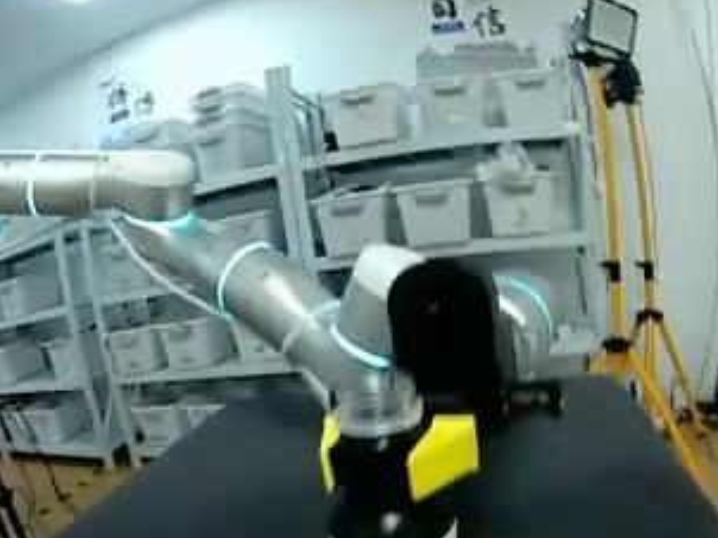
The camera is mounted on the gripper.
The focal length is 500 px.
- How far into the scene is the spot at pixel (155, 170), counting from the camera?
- 63 cm.
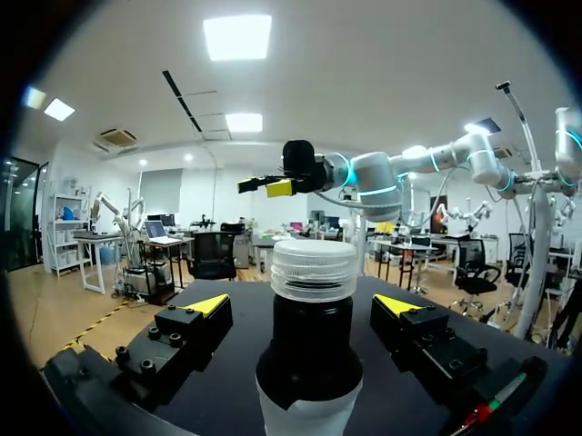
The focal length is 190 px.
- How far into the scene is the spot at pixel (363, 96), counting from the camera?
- 176 cm.
